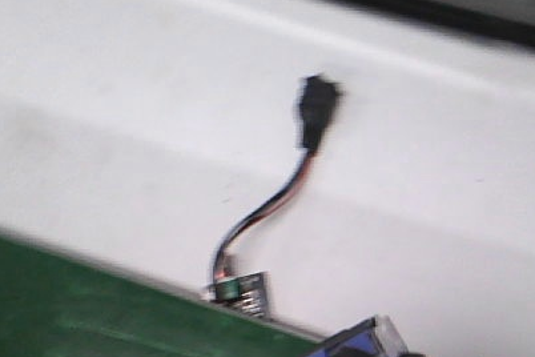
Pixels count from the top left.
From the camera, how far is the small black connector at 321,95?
~35.1 centimeters
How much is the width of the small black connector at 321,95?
~1.8 centimeters
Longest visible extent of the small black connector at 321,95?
~3.7 centimeters
